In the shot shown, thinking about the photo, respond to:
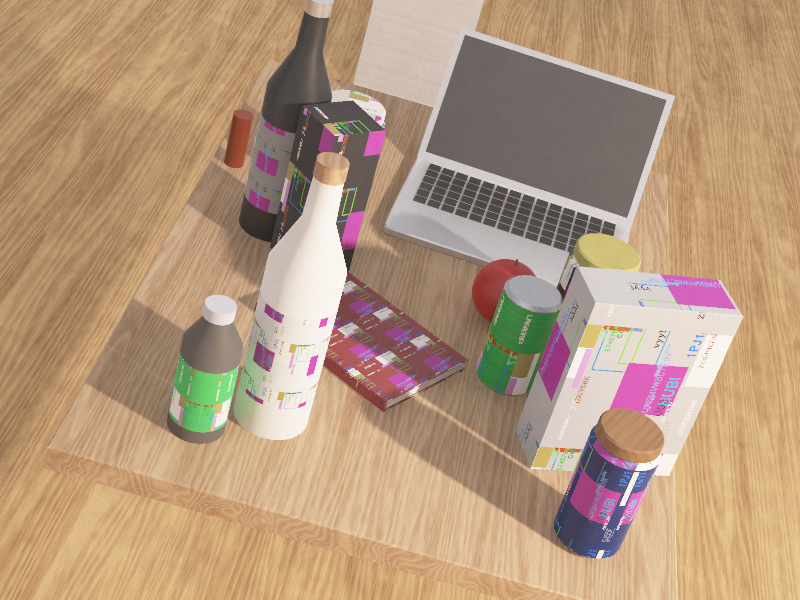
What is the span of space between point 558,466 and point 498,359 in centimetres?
13.8

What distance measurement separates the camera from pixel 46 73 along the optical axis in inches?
135.26

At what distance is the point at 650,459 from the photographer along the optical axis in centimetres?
131.0

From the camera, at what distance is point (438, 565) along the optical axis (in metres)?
1.333

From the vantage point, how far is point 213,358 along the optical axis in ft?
4.328

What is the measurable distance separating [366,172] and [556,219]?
375 millimetres

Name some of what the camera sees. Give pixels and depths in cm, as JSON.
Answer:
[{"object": "book", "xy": [385, 349], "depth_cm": 155.2}, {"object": "cylinder", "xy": [238, 138], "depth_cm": 179.2}]

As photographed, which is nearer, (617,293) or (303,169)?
(617,293)

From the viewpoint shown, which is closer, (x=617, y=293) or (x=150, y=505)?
(x=617, y=293)

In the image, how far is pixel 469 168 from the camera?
193.0 cm

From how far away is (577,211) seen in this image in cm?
191.6

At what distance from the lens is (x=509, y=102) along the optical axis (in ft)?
6.328

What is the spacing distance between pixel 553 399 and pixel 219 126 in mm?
2152

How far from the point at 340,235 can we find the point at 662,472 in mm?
452

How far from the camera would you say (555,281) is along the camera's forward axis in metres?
1.756

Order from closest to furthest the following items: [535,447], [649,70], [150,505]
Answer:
1. [535,447]
2. [150,505]
3. [649,70]

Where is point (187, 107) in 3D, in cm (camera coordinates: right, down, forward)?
(-51.8, -47.0, 346.6)

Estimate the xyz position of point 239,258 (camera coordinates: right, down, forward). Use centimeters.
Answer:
(-18.7, -4.8, 165.3)
